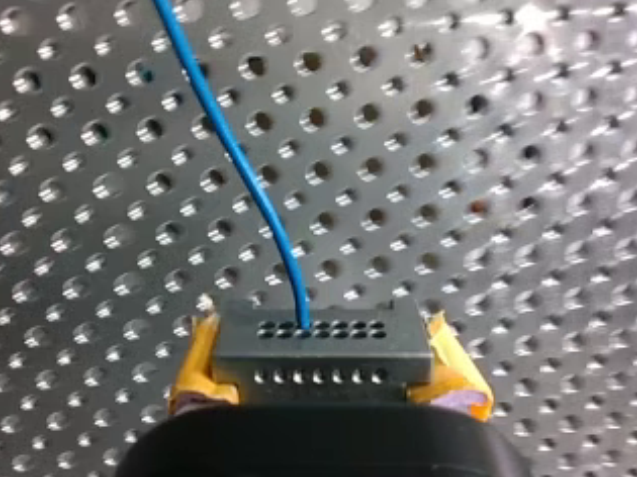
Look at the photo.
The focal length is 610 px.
### i need the depth for the connector at (322, 344)
I need it in inches.
4.6 inches

### Taking 10 inches as the threshold, is the surface at (310, 380) beyond it from the camera? Return a boolean.
false

### From the surface at (342, 233), how far is the connector at (322, 344)? I need it in inches.
5.0 inches

### Looking at this photo, what's the depth of the surface at (320, 164)? I need it in inches.
9.2 inches

### How far away does the surface at (104, 154) sit from the point where this was shot? I need it in inches.
8.9 inches

